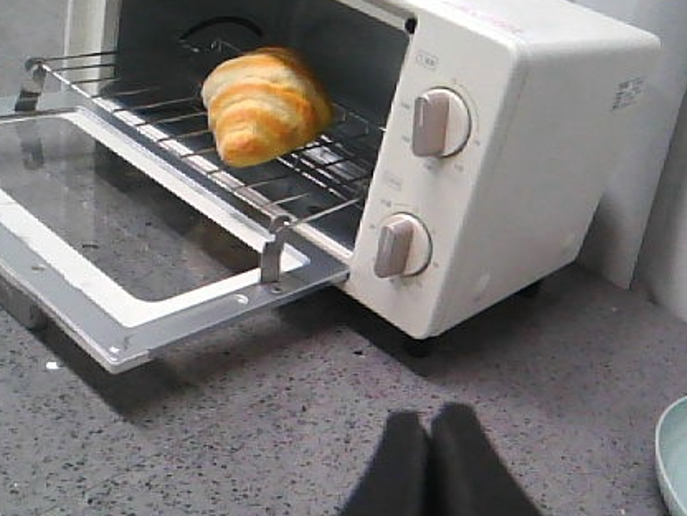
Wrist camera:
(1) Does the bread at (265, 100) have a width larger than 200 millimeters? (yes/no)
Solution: No.
